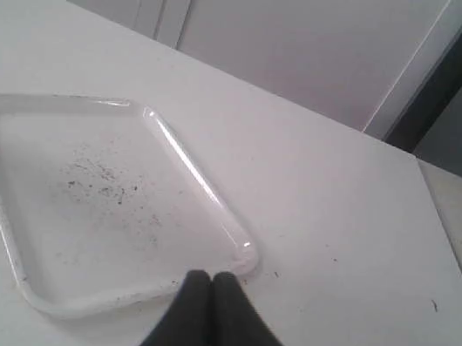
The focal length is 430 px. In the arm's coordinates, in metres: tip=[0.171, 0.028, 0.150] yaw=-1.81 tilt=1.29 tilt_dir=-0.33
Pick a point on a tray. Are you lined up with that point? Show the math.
Tray: pixel (13, 245)
Going straight down, the gripper lands: below the image
Offset right in the image ≈ -0.096 m
Offset up in the image ≈ 0.141 m
Image right, in the arm's axes = (cos(yaw), sin(yaw)) = (cos(-1.81), sin(-1.81)) = (-0.237, -0.972)
Image up, in the arm's axes = (-sin(yaw), cos(yaw)) = (0.972, -0.237)
Move = offset right × image right + offset up × image up = -0.096 × (-0.237, -0.972) + 0.141 × (0.972, -0.237) = (0.160, 0.060) m
New position = tip + move = (0.171, 0.028) + (0.160, 0.060) = (0.331, 0.088) m
Length of the move = √(0.160² + 0.060²) = 0.171 m
Lined up (within 0.02 m)? 0.171 ≥ 0.02, so no
